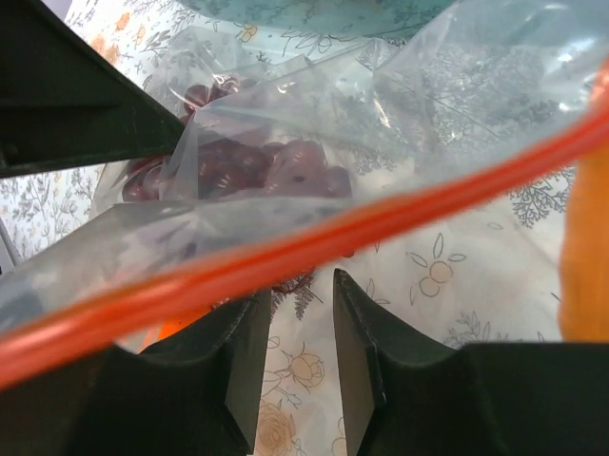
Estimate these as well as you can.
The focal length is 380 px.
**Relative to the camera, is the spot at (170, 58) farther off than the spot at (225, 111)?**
yes

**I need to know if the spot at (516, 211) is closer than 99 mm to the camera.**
no

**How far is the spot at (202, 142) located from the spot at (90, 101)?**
48 mm

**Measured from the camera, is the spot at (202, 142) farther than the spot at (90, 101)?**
yes

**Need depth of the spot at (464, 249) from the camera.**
155 mm

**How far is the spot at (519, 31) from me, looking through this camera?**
155 mm

